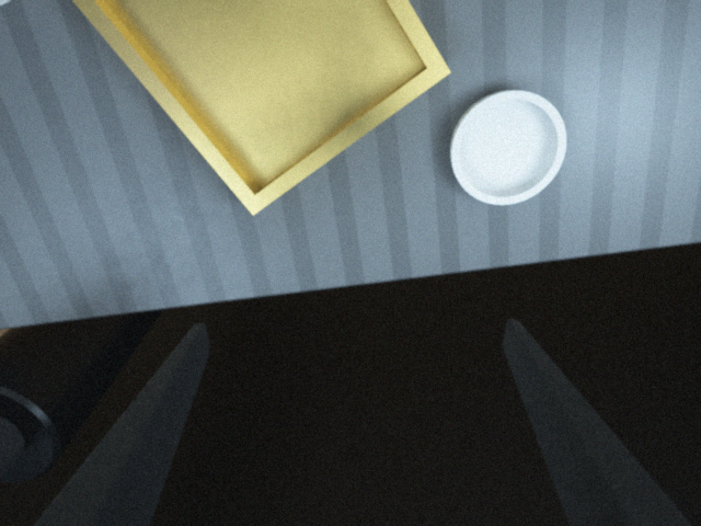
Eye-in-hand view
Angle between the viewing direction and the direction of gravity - 25°
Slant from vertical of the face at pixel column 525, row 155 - 90°
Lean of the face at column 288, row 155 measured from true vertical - 90°
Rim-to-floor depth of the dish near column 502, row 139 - 9 mm
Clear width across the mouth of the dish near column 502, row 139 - 50 mm
